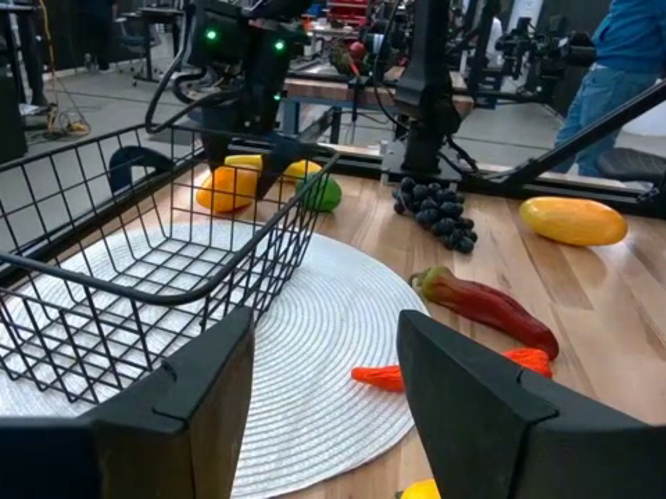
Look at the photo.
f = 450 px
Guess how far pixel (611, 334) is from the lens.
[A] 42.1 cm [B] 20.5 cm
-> A
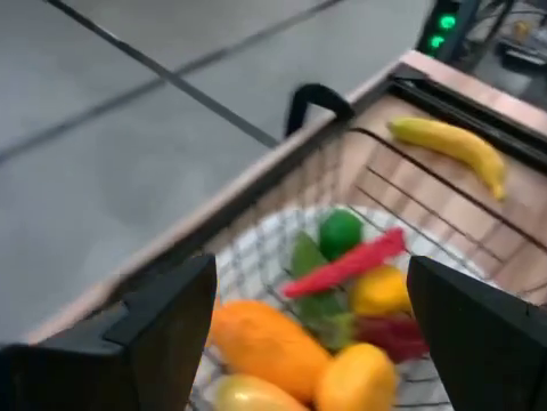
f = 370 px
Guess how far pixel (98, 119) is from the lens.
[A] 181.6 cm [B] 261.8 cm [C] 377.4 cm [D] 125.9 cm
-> A
